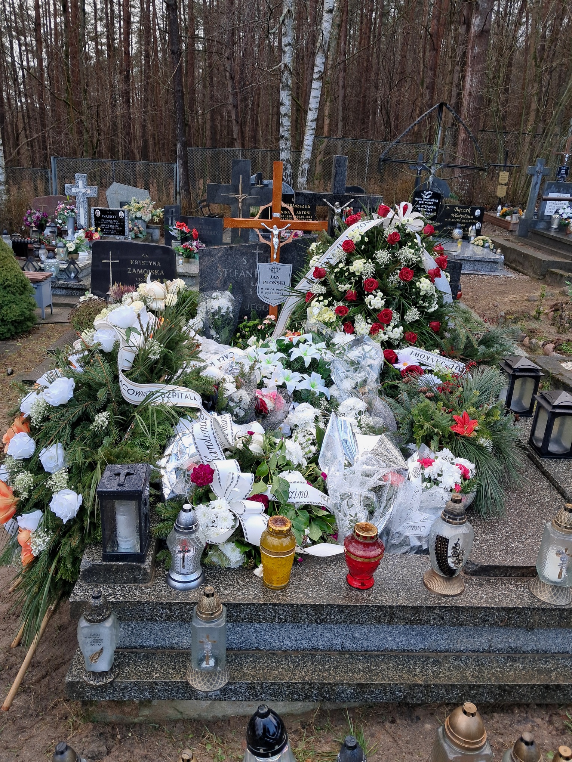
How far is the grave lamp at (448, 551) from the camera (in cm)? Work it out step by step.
Endpoints: (458, 493), (441, 594)
True size ≈ 29.6 cm
Size in pixels = √((458 - 441)² + (594 - 493)²) = 102 px
Focal length ≈ 590 px
Distance from the camera = focal length × true size / size in pixels = 590 × 29.6 / 102 = 171.2 cm
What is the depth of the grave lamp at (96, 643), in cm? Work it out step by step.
Endpoints: (98, 589), (98, 685)
True size ≈ 26.9 cm
Size in pixels = 685 - 589 = 96 px
Distance from the camera = focal length × true size / size in pixels = 590 × 26.9 / 96 = 165.3 cm
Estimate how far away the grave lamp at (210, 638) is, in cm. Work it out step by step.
Endpoints: (208, 586), (208, 691)
True size ≈ 28.6 cm
Size in pixels = 691 - 586 = 105 px
Distance from the camera = focal length × true size / size in pixels = 590 × 28.6 / 105 = 160.7 cm
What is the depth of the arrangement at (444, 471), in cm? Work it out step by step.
Endpoints: (421, 471), (475, 471)
True size ≈ 17.6 cm
Size in pixels = 475 - 421 = 54 px
Distance from the camera = focal length × true size / size in pixels = 590 × 17.6 / 54 = 192.3 cm
